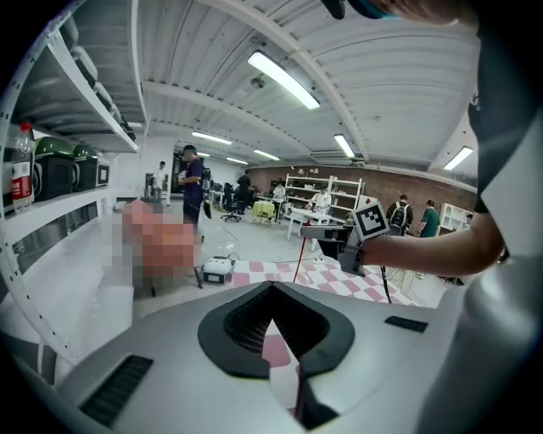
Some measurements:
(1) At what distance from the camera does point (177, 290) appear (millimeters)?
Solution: Around 1128 millimeters.
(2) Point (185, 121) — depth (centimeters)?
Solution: Depth: 299.0 centimeters.
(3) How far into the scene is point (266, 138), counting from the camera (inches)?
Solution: 159.8 inches.
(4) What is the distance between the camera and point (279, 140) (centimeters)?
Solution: About 401.4 centimeters.
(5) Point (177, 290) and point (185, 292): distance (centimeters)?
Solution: I get 10.4 centimeters.
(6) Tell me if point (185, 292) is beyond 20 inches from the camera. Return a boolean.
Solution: True
